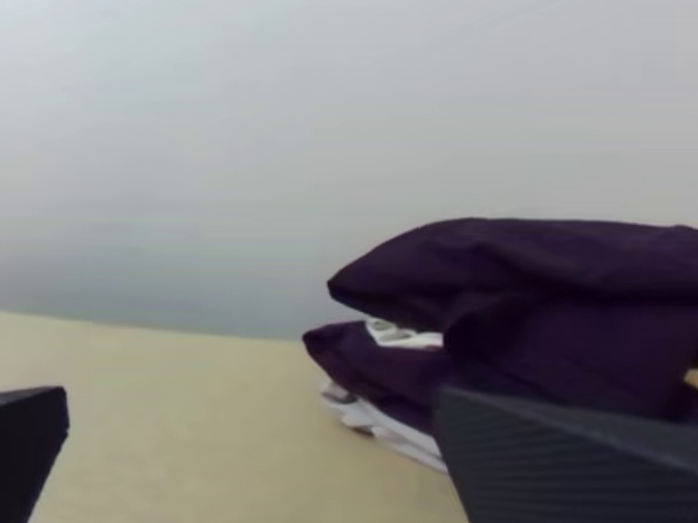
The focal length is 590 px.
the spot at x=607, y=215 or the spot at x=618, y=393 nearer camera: The spot at x=618, y=393
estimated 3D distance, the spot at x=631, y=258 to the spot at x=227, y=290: 0.518 m
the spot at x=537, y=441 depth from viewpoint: 0.076 m
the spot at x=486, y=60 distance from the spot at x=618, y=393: 0.452 m
